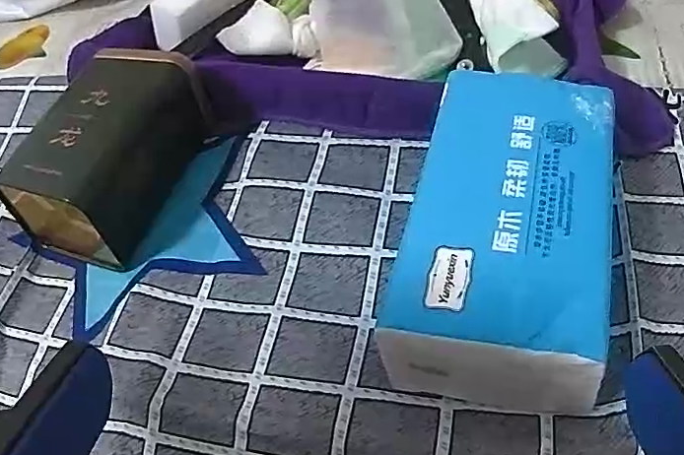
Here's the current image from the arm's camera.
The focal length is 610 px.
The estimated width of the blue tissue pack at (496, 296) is 84 millimetres.
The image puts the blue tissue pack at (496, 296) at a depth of 217 millimetres.
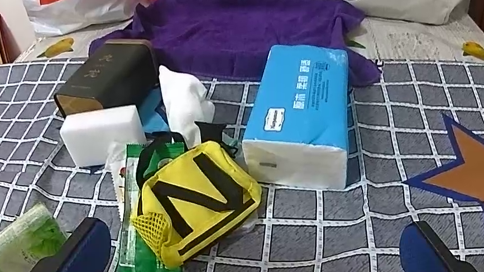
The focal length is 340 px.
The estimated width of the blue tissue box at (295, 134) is 84 millimetres.
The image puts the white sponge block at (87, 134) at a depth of 312 millimetres.
